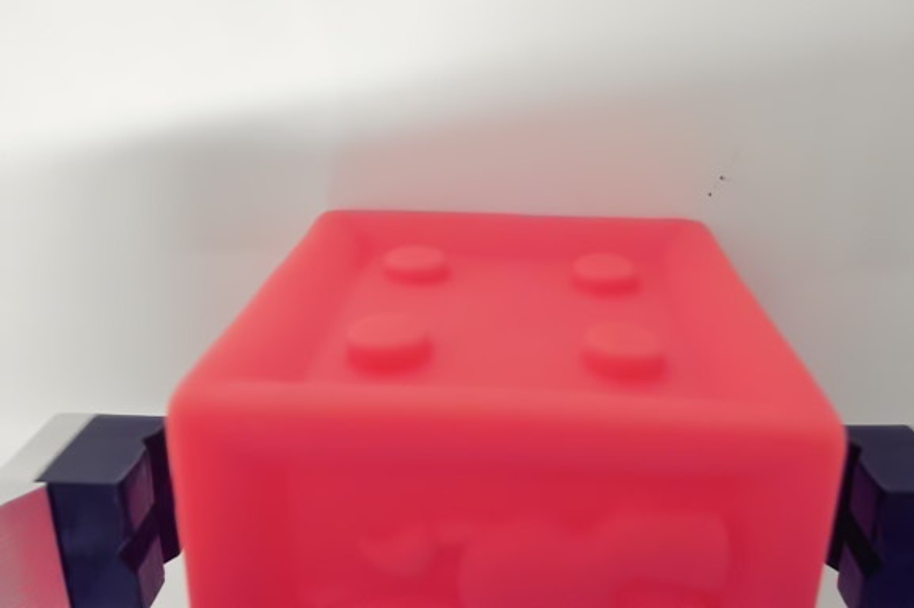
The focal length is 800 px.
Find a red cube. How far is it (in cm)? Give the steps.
Pixel: (460, 410)
Edges: (171, 410), (832, 410)
Apparent size = 832 − 171 = 661 px
Actual size ≈ 5.6 cm
Distance = focal length × actual size ÷ apparent size = 800 × 5.6 ÷ 661 = 6.8 cm
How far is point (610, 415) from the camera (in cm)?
6.8
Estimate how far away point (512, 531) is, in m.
0.070
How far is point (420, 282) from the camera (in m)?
0.091
